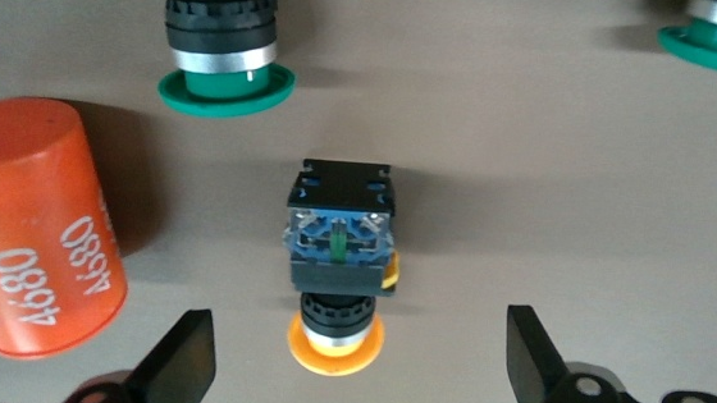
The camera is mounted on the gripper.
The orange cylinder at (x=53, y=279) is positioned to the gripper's left.
